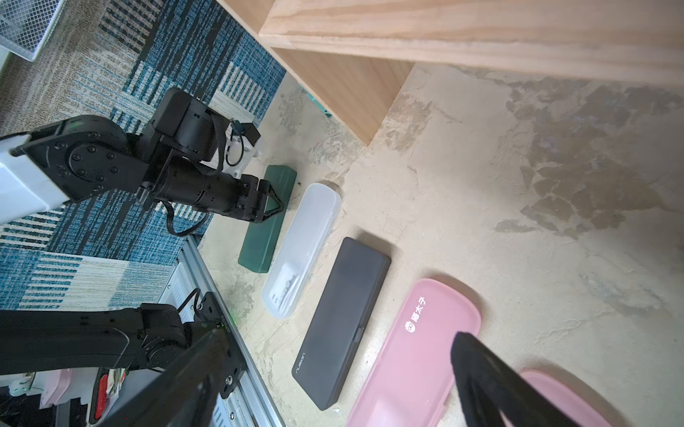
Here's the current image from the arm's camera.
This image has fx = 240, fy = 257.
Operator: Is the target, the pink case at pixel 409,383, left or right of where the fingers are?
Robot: Right!
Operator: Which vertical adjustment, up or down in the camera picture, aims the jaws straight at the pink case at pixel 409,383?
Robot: In the picture, down.
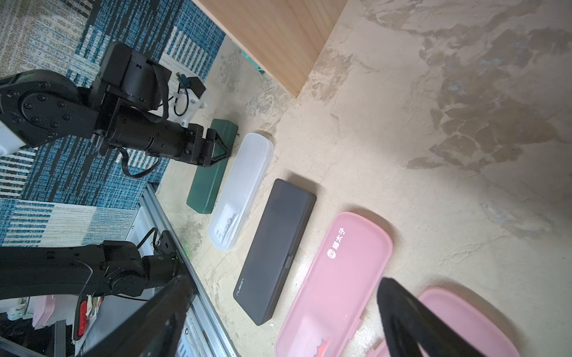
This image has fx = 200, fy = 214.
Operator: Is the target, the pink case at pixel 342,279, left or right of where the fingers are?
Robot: Right!
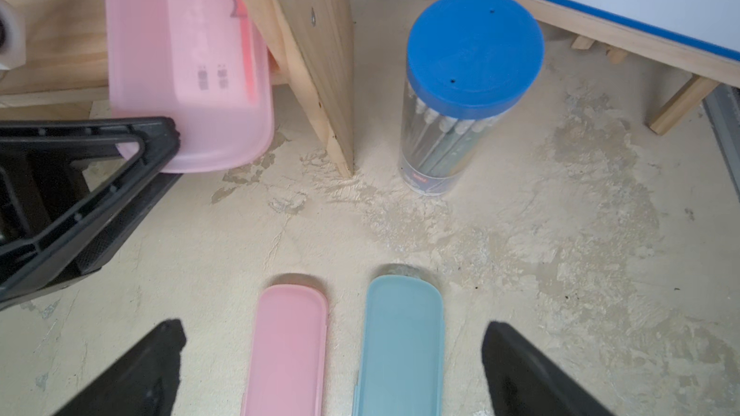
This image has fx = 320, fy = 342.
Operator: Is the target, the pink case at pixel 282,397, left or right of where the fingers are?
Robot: Left!
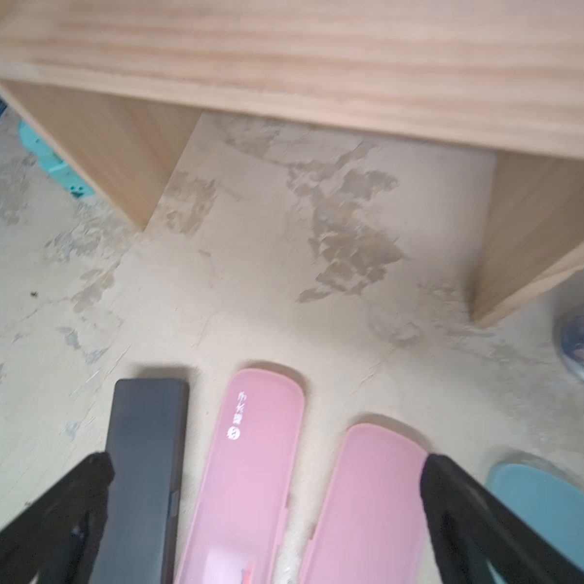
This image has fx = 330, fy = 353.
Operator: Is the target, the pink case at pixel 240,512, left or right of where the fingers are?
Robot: Left!
